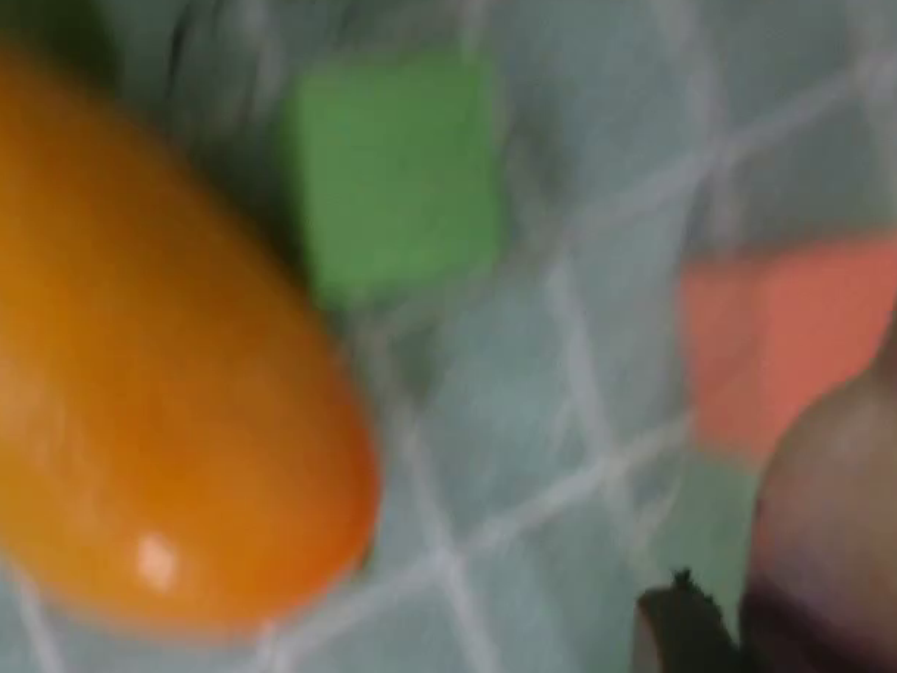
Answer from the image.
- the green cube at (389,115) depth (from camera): 23.0 centimeters
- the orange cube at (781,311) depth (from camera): 25.2 centimeters
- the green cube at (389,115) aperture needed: 3.6 centimeters
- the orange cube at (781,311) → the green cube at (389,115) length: 8.4 centimeters
